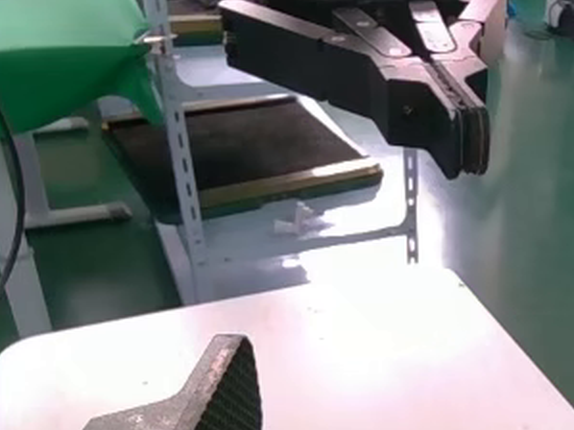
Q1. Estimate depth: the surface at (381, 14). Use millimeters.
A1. Depth: 348 millimeters.

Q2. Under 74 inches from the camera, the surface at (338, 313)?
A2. Yes

